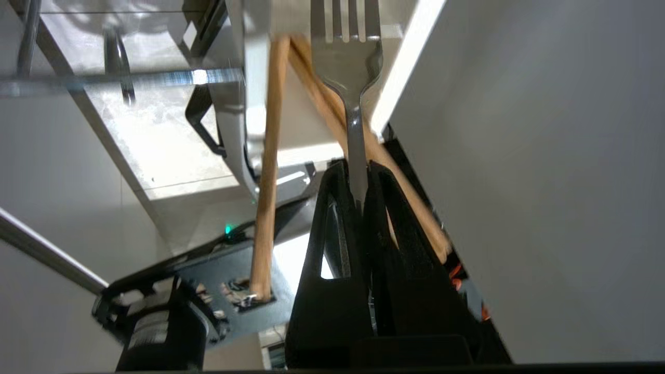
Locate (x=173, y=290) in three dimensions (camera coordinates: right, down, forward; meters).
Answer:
(-0.194, 0.121, 0.409)

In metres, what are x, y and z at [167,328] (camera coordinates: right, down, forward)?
(-0.187, 0.155, 0.377)

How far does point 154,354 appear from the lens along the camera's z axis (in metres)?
0.350

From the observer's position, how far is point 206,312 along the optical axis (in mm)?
422

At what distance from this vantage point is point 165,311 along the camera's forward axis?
1.298 ft

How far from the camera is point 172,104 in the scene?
940mm

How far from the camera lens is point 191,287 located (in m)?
0.409

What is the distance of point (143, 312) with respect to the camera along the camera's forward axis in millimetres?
400

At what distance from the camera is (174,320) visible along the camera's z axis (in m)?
0.387

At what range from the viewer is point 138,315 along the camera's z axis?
40.0cm
